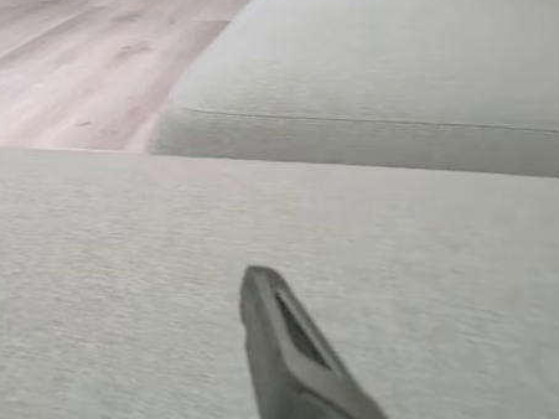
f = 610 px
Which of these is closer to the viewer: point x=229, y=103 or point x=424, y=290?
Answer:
Point x=424, y=290
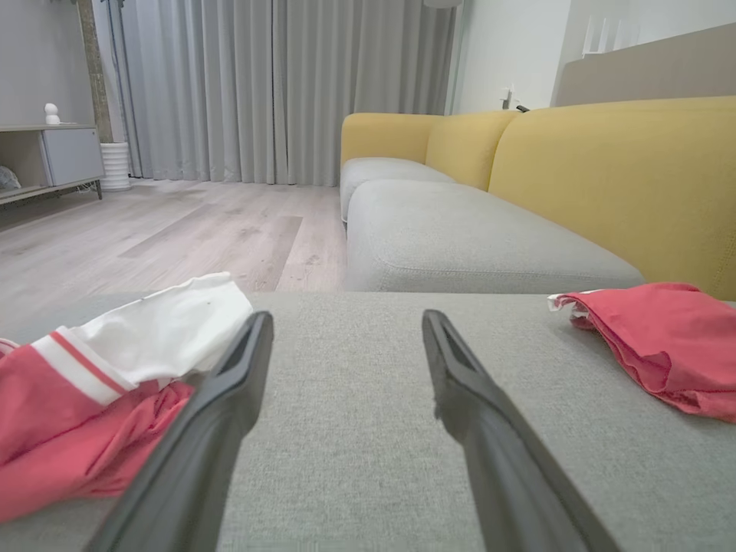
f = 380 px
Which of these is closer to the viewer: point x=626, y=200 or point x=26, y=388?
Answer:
Point x=26, y=388
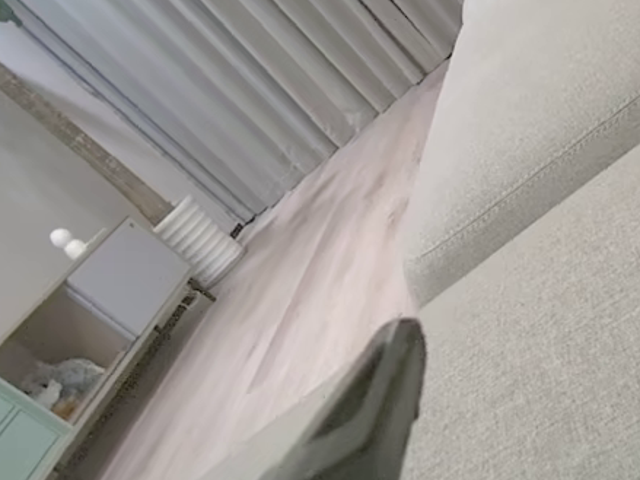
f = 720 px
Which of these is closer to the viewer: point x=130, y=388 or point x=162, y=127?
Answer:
Point x=130, y=388
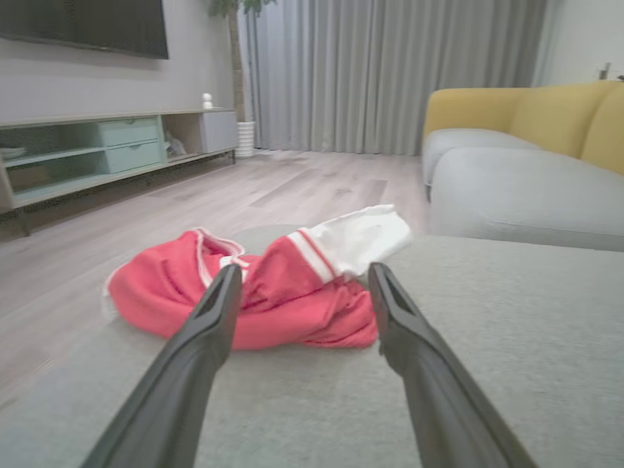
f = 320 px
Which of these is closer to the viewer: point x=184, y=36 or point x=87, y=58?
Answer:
Point x=87, y=58
